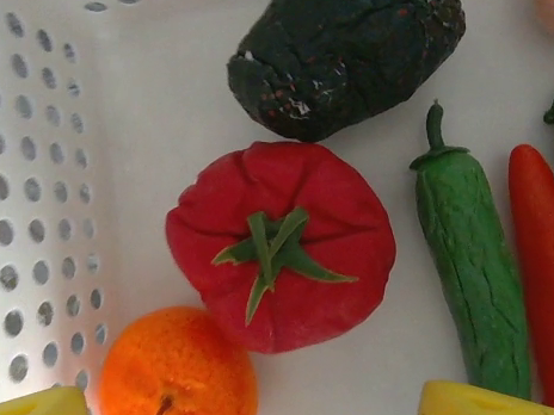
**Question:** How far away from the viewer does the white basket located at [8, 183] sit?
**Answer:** From the lens, the white basket located at [8, 183] is about 5.8in away.

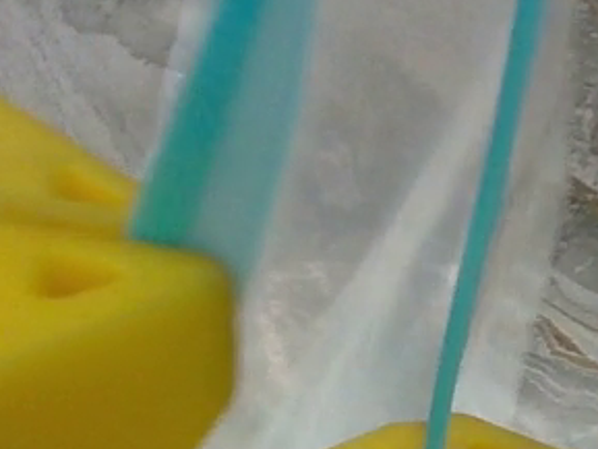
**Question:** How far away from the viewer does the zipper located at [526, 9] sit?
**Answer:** From the lens, the zipper located at [526, 9] is about 9.4in away.

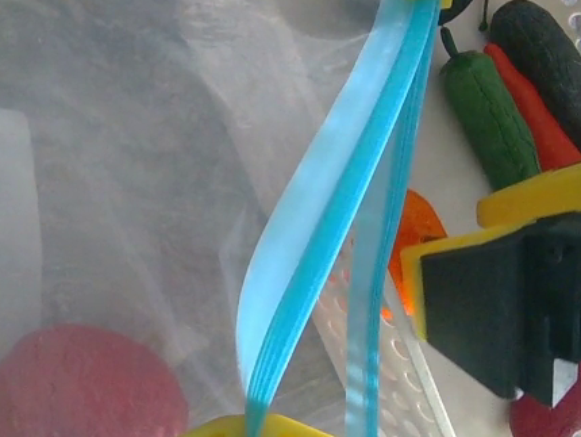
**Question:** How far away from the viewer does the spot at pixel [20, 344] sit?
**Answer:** From the lens, the spot at pixel [20, 344] is about 7.8in away.

